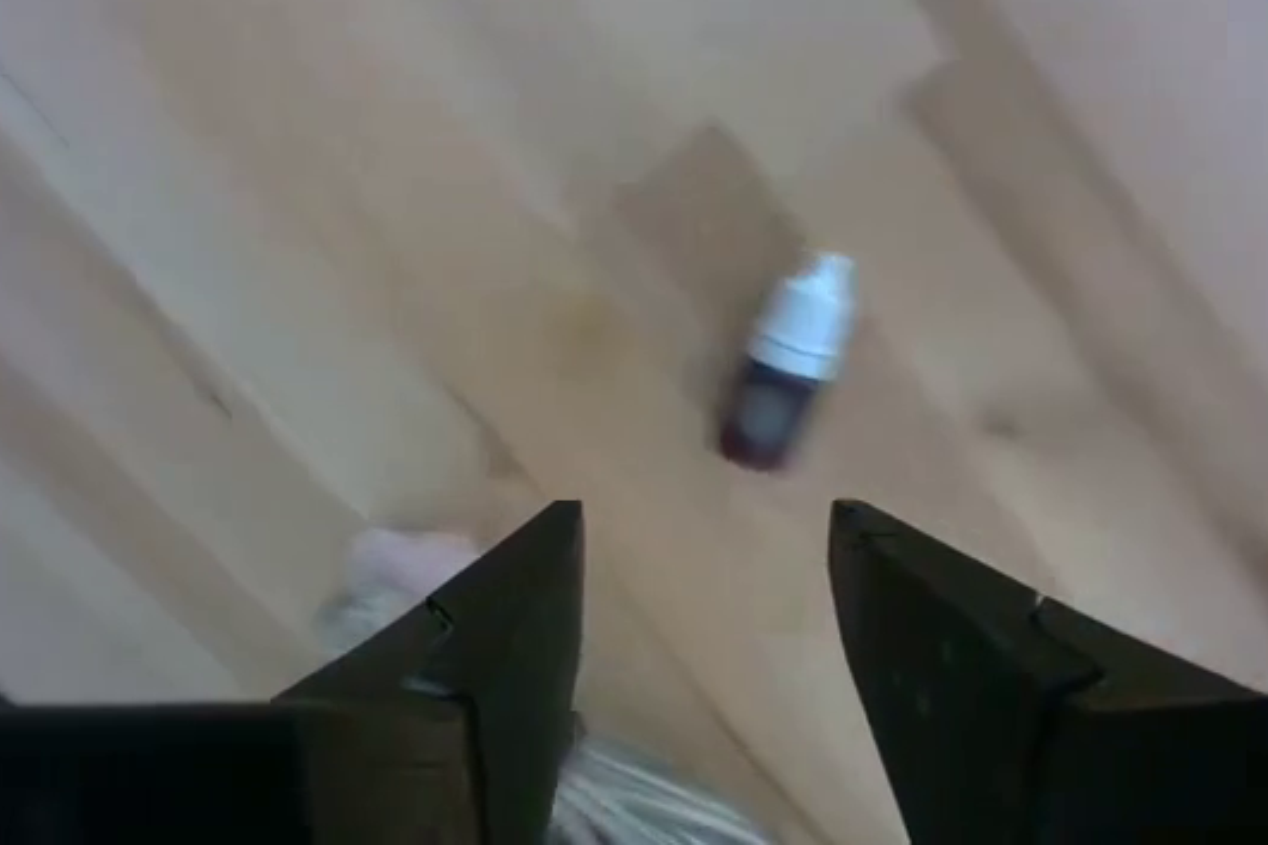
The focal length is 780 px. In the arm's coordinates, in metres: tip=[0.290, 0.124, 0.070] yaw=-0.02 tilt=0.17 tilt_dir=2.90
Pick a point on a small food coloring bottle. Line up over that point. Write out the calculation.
Small food coloring bottle: pixel (781, 365)
Spot straight below the gripper: (743, 404)
Error right in the image ≈ 0.008 m
Error up in the image ≈ 0.009 m
Image right, in the arm's axes = (cos(yaw), sin(yaw)) = (cos(-0.02), sin(-0.02)) = (1.000, -0.020)
Image up, in the arm's axes = (-sin(yaw), cos(yaw)) = (0.020, 1.000)
Move = error right × image right + error up × image up = 0.008 × (1.000, -0.020) + 0.009 × (0.020, 1.000) = (0.008, 0.009) m
Goal = tip + move = (0.290, 0.124) + (0.008, 0.009) = (0.298, 0.133) m
Length of the move = √(0.008² + 0.009²) = 0.012 m
Lined up before moving (within 0.02 m)? 0.012 < 0.02, so yes
